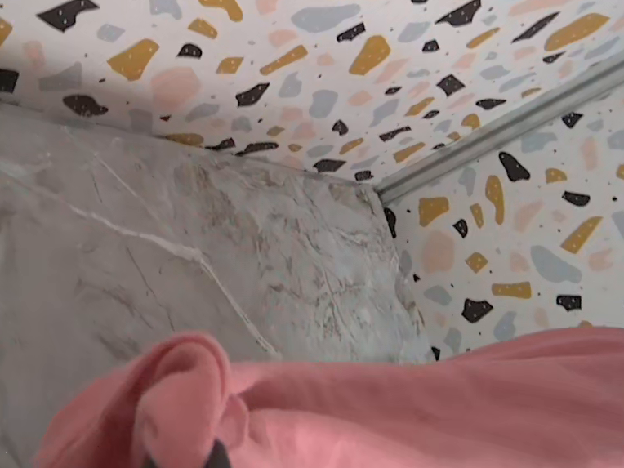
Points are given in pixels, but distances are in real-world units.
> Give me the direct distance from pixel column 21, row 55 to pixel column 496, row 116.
~67.4cm
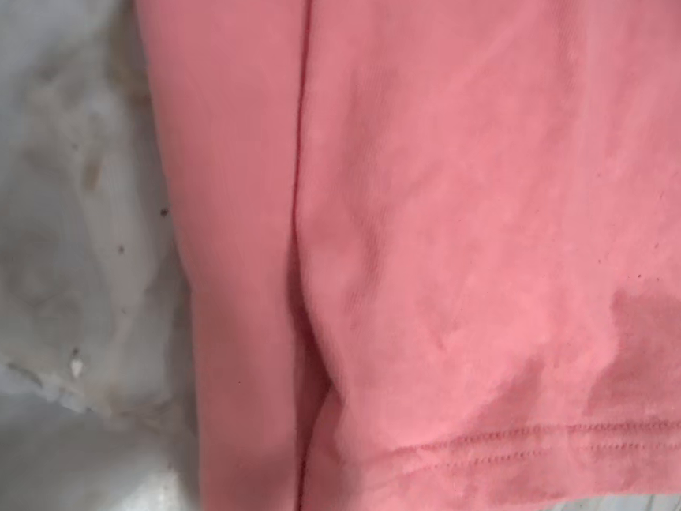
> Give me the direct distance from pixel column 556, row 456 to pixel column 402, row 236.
~8.7cm
